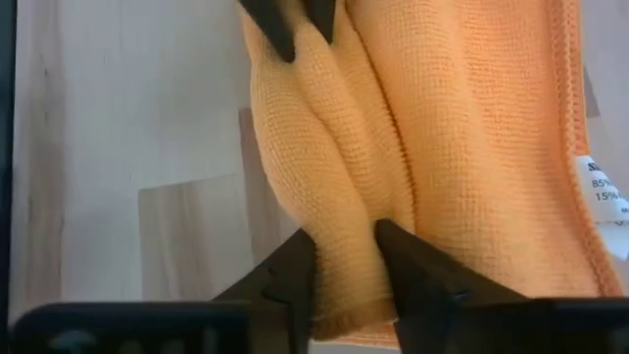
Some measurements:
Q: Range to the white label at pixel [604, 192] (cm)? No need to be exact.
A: About 10 centimeters
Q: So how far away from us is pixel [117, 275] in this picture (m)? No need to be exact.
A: About 0.10 meters
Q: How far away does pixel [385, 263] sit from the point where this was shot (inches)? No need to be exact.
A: About 4 inches
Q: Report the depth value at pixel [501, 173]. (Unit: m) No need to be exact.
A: About 0.10 meters
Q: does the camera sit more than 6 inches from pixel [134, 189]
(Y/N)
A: N
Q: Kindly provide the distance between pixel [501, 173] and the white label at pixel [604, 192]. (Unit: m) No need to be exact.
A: About 0.03 meters
